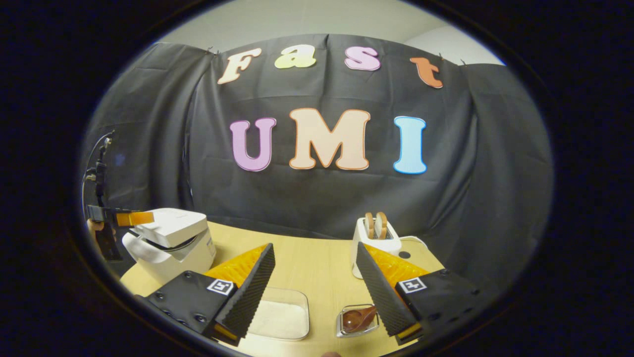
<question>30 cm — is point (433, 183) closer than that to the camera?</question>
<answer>nope</answer>
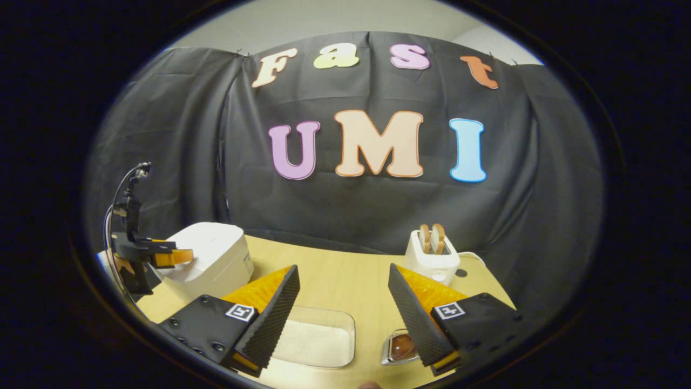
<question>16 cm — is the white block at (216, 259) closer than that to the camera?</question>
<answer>nope</answer>
